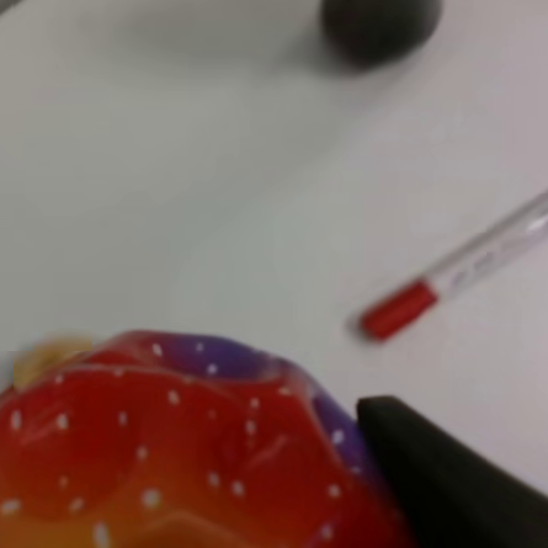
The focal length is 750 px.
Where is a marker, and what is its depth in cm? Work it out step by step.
Position in the image: (467, 266)
Edge pixels: (457, 248), (479, 281)
Size in the image = sqrt((479 - 457)^2 + (281 - 248)^2) = 40 px
Physical size: about 1.9 cm
Distance = focal length * physical size / size in the image = 750 * 1.9 / 40 = 35.6 cm
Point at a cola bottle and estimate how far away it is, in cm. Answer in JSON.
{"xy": [387, 8], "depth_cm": 37.3}
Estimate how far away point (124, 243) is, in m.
0.400
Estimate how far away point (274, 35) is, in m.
0.419
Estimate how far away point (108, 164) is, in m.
0.412
